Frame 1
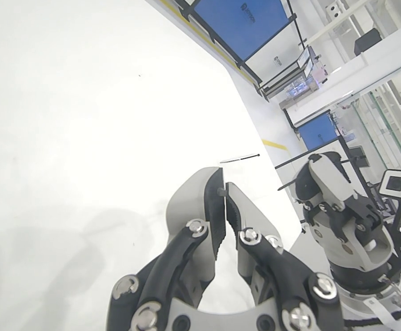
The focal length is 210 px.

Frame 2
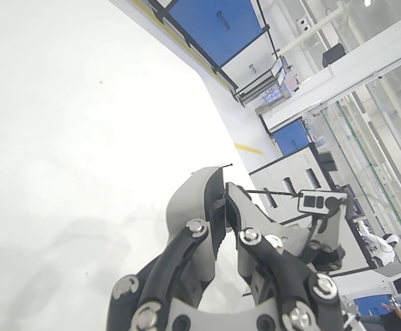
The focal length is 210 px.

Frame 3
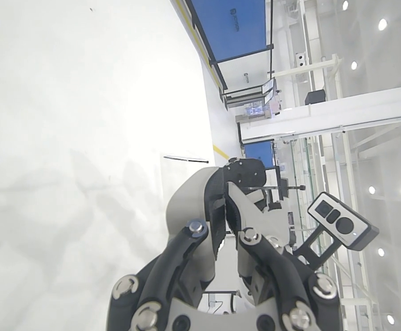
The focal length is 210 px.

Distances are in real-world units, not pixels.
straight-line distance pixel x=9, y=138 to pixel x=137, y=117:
151 millimetres.
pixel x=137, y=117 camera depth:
280 millimetres.
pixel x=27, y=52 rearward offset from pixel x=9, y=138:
21 millimetres.
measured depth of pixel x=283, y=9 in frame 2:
3833 millimetres.
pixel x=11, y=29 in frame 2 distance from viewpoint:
220 millimetres.
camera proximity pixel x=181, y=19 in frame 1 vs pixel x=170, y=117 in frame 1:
Pixel x=170, y=117 in frame 1.
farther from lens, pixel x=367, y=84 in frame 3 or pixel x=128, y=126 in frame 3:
Pixel x=367, y=84 in frame 3.
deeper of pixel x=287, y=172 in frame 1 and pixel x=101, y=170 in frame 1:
Pixel x=287, y=172 in frame 1.
